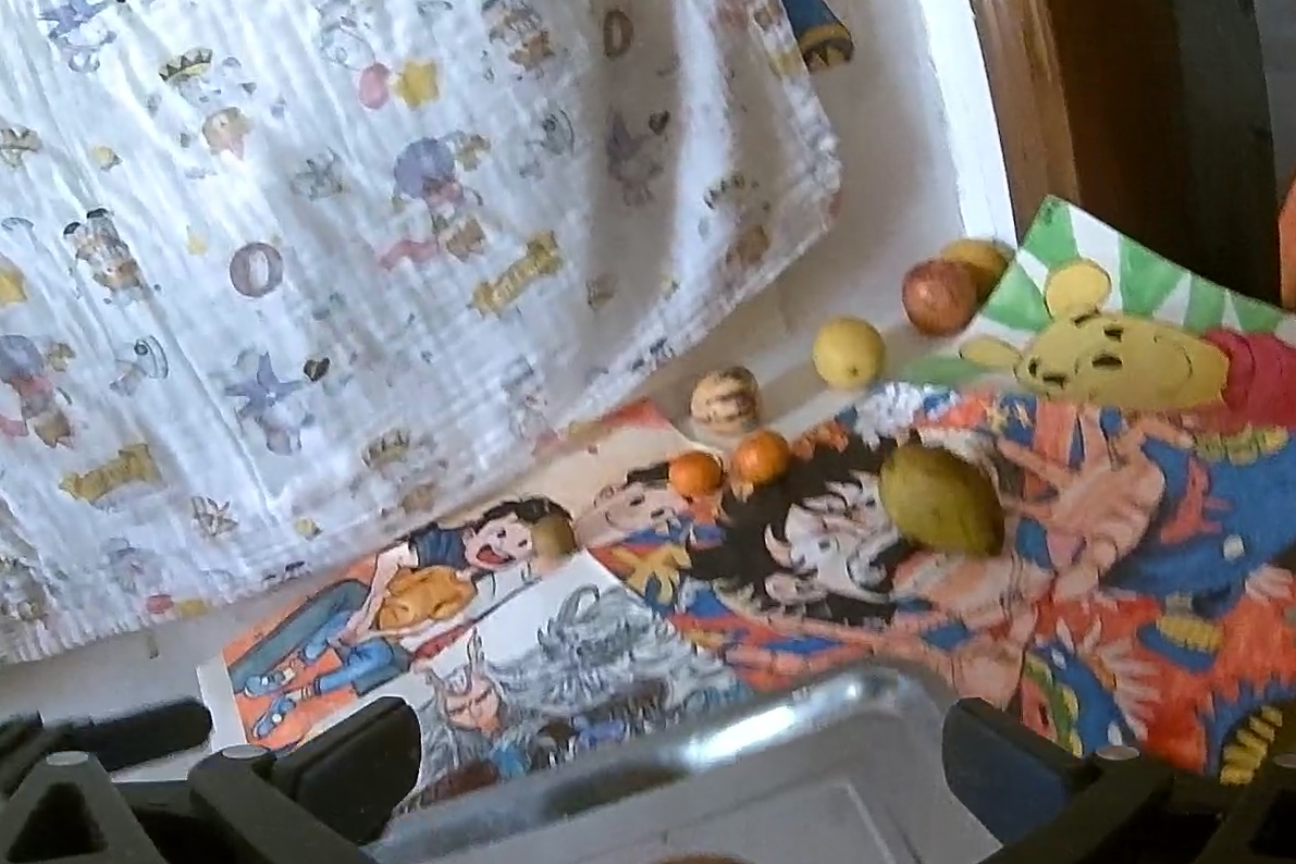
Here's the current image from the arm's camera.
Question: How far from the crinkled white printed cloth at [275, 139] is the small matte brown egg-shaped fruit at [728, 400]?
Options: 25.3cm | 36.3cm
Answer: 36.3cm

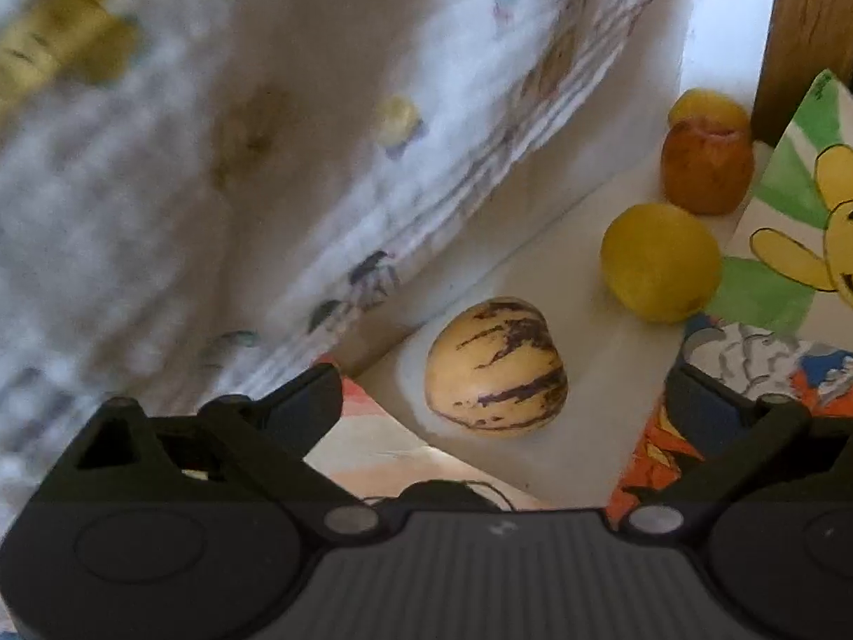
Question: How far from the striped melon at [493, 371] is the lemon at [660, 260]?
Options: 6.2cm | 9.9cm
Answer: 9.9cm

